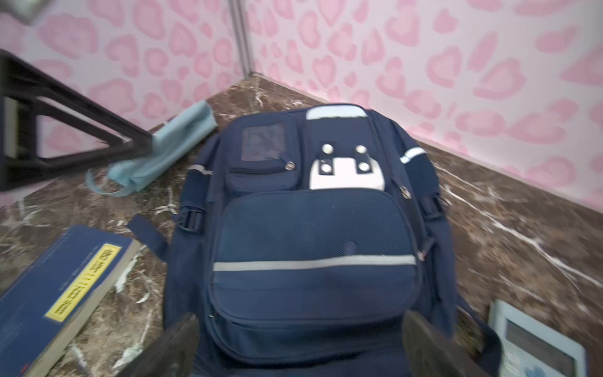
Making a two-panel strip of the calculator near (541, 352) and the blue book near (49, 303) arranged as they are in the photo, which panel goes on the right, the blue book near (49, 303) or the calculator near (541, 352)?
the calculator
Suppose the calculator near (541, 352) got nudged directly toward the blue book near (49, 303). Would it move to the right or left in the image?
left
